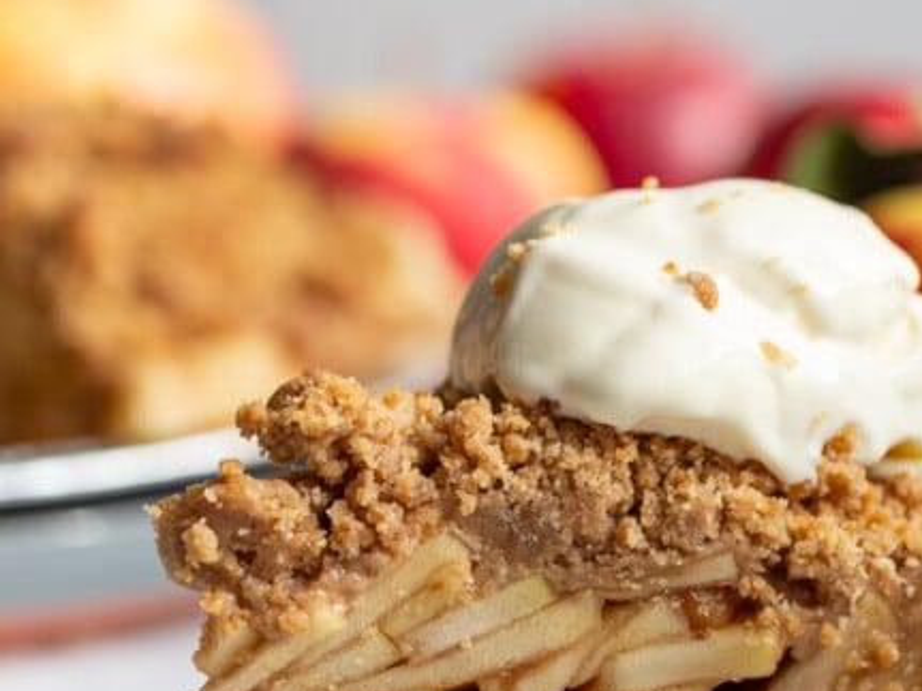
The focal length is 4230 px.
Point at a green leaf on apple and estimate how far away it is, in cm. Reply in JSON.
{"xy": [850, 163], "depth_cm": 74.6}
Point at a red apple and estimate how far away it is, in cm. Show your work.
Position in the image: (458, 159)
Edges: (306, 137), (604, 178)
Apparent span = sqrt((604 - 306)^2 + (178 - 137)^2) = 301 px
Actual span ≈ 6.7 cm
Depth = focal length * actual span / apparent span = 4230 * 6.7 / 301 = 94.2 cm
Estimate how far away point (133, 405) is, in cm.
76.2
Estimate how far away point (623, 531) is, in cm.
53.3
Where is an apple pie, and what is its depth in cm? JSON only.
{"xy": [602, 666], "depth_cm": 53.9}
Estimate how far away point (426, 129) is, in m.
0.955
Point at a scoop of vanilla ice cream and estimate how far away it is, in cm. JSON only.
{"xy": [724, 330], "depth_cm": 53.9}
